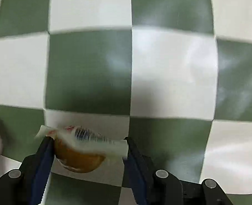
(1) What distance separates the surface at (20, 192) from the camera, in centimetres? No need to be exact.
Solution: 6 cm
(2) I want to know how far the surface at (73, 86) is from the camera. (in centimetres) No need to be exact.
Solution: 15 cm
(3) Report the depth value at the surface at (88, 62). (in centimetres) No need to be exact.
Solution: 15 cm
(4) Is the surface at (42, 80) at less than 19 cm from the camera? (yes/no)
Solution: yes
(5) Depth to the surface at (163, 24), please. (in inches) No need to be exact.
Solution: 6 in
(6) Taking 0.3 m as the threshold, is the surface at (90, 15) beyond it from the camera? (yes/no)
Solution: no
